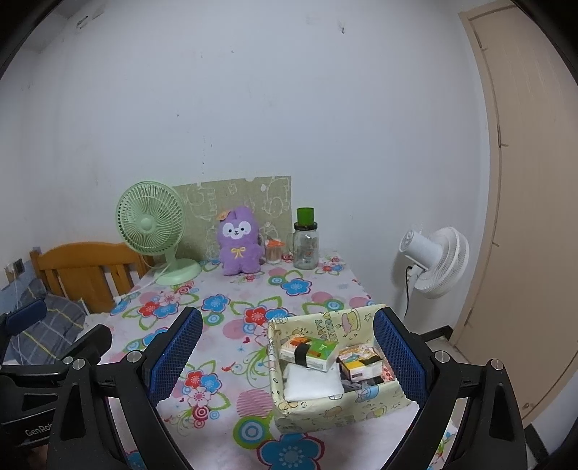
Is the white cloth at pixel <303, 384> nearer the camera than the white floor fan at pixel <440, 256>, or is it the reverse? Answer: the white cloth
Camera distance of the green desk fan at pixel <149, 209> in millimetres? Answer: 505 millimeters
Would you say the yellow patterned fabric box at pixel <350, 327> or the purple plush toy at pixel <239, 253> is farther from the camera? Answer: the purple plush toy
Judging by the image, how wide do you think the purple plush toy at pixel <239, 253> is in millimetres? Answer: 124 millimeters
